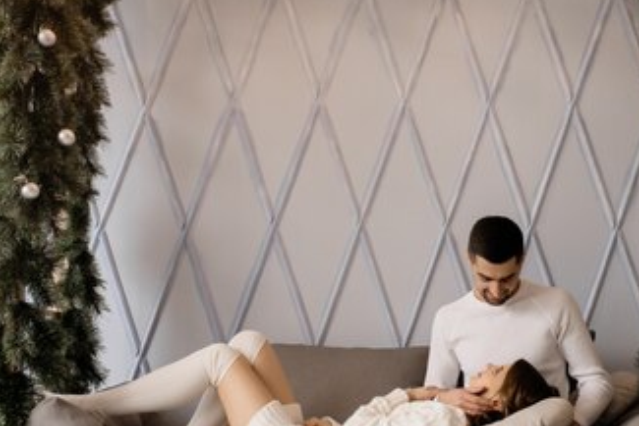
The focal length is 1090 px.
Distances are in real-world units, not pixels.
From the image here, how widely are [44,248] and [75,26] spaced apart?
0.61m

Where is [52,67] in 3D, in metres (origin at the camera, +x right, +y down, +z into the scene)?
(-0.70, -0.38, 2.98)

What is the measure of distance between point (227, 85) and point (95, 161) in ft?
1.90

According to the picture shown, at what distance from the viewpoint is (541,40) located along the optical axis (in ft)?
11.9

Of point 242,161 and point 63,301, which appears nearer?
point 63,301

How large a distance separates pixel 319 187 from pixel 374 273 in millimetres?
341

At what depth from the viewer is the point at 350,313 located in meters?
3.60

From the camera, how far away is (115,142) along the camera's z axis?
11.9 ft

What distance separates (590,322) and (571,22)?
3.32 feet

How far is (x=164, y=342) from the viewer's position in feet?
11.8

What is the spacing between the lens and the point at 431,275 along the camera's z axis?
3.59 metres

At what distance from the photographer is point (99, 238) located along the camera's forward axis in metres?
3.61

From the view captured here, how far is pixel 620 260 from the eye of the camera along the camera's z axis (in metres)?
3.54

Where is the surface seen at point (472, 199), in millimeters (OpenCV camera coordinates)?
(510, -46, 3596)

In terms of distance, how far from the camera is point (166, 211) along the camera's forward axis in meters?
3.63

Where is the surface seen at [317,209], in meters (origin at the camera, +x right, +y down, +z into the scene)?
(-0.01, -0.01, 3.63)

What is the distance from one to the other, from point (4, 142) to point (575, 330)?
5.33 ft

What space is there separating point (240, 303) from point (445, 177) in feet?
2.61

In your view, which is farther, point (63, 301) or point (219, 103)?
point (219, 103)

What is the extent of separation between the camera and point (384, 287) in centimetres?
360

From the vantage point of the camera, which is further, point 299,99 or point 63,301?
point 299,99
